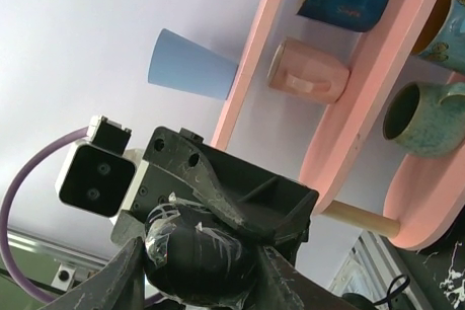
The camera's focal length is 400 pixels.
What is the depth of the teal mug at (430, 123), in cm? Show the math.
Real size ≈ 10.3 cm
Edges: (430, 83), (430, 157)
Size in pixels = 157 - 83 = 74 px
Distance = focal length × real size / size in pixels = 400 × 10.3 / 74 = 55.7 cm
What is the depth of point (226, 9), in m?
0.645
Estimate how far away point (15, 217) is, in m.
0.864
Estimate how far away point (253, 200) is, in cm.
19.3
